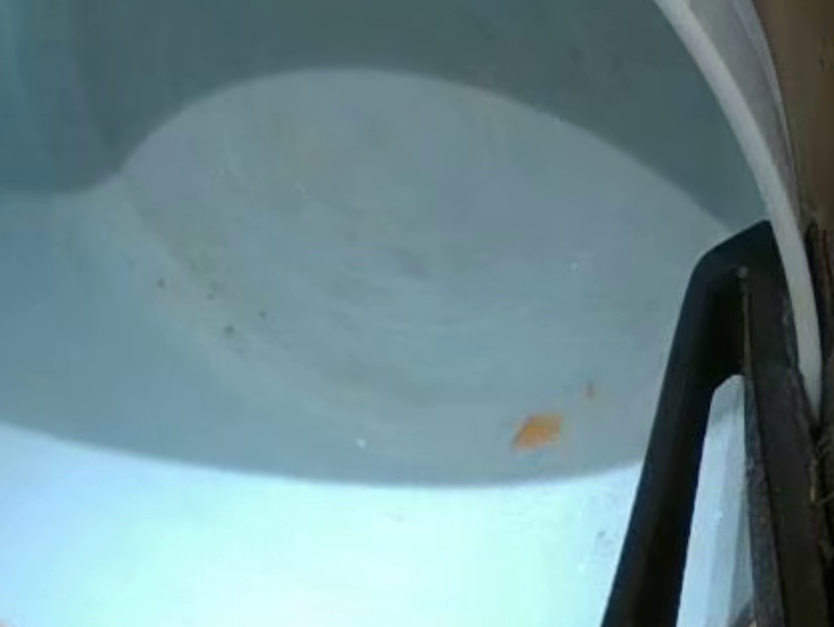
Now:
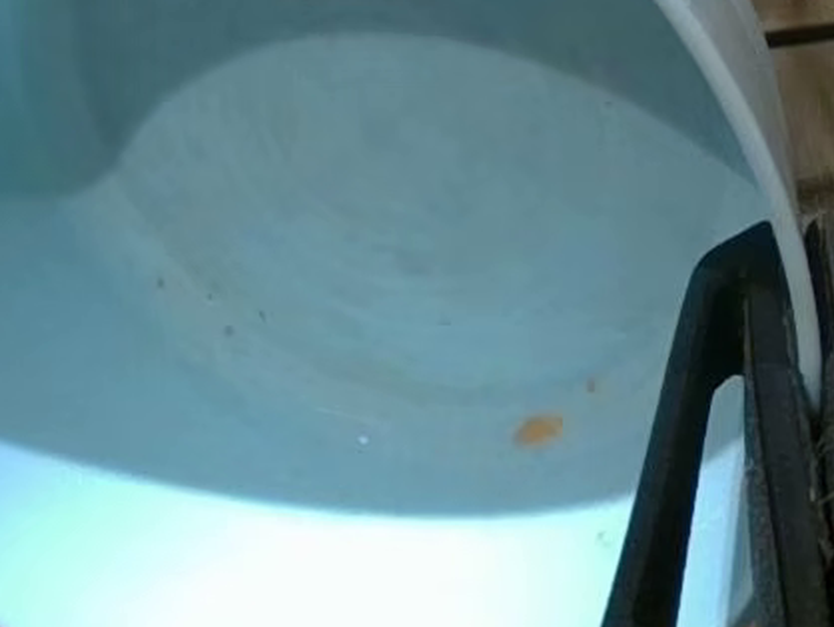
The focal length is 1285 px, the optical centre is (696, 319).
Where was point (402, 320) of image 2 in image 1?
moved
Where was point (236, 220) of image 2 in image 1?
moved
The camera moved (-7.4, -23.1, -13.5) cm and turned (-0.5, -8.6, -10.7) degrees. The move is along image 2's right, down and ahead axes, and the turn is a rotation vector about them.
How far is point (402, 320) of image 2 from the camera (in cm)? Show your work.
Match in image 1: it moved, so can't triangulate
Depth by eye ≈ 18.3 cm
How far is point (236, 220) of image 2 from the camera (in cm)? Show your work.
Match in image 1: it moved, so can't triangulate
Depth by eye ≈ 17.7 cm
